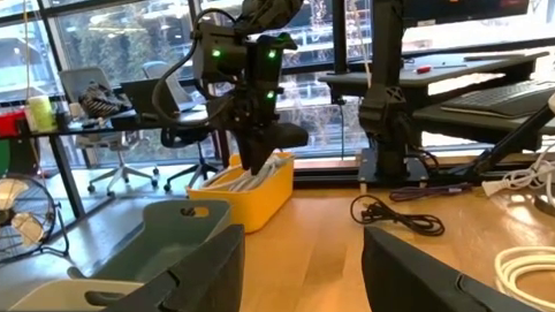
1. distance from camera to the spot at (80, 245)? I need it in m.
approx. 2.44 meters
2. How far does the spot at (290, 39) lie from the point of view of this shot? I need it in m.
approx. 0.56 meters
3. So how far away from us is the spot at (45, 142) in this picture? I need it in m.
approx. 3.43 meters
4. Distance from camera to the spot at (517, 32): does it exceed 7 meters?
no
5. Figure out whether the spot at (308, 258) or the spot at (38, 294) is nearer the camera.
the spot at (38, 294)
